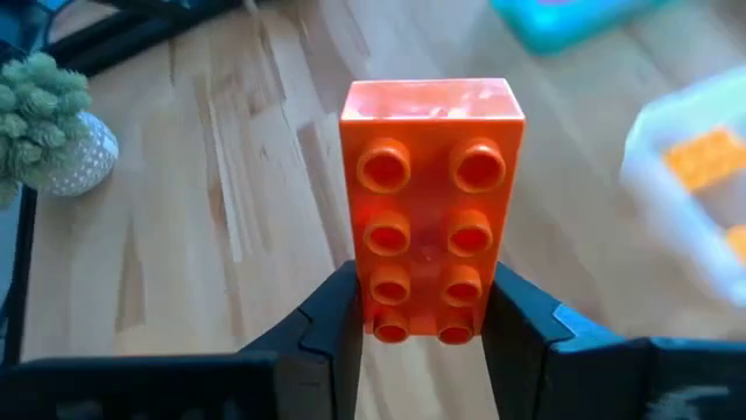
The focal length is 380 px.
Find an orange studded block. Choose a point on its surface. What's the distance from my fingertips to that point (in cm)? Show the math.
Where the fingertips would meet: at (417, 275), depth ≈ 10.9 cm
Orange studded block: at (431, 130), depth ≈ 6.6 cm
Forward = object depth − fingertip depth = 6.6 − 10.9 = -4.3 cm
Right of the fingertips ≈ -0.2 cm
Down from the fingertips ≈ -3.3 cm
Total distance = √(forward² + right² + down²) = √((-4.3)² + (-0.2)² + (-3.3)²) = 5.4 cm
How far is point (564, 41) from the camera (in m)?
0.326
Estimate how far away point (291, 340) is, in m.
0.063
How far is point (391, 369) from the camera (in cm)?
27.6
